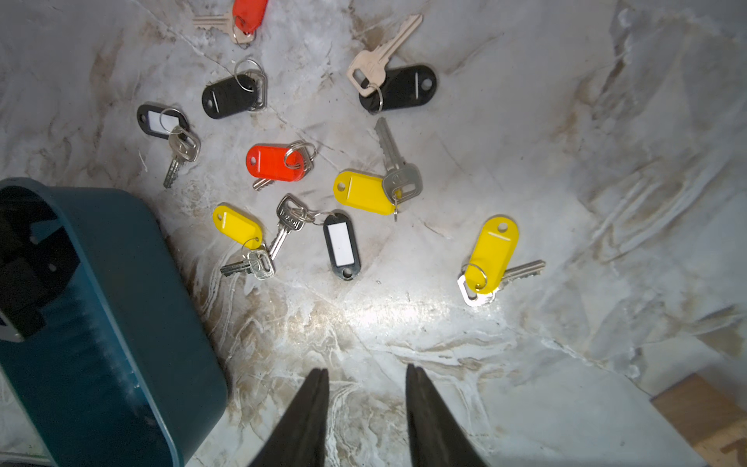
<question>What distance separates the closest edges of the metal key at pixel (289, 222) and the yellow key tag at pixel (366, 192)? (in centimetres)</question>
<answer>About 2.7 centimeters</answer>
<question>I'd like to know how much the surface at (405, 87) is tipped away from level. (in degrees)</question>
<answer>About 4°</answer>
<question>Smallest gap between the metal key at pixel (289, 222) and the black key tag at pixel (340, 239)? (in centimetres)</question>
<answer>About 1.7 centimeters</answer>
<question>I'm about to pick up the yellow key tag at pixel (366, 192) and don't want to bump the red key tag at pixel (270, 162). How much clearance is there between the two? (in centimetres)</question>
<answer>About 2.3 centimeters</answer>
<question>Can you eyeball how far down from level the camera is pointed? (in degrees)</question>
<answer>About 72°</answer>
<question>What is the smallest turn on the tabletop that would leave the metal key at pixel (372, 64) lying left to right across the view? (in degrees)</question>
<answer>About 39°</answer>
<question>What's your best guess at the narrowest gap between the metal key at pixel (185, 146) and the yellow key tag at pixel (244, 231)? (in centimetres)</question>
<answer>About 3.9 centimeters</answer>
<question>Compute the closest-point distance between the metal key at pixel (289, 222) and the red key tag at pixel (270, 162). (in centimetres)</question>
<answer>About 1.0 centimeters</answer>
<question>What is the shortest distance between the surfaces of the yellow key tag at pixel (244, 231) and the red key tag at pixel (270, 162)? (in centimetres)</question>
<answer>About 3.2 centimeters</answer>
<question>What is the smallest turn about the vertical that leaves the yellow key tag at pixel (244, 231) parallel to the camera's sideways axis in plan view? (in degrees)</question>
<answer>About 24°</answer>
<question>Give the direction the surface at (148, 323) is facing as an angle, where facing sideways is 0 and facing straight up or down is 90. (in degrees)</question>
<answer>About 12°</answer>
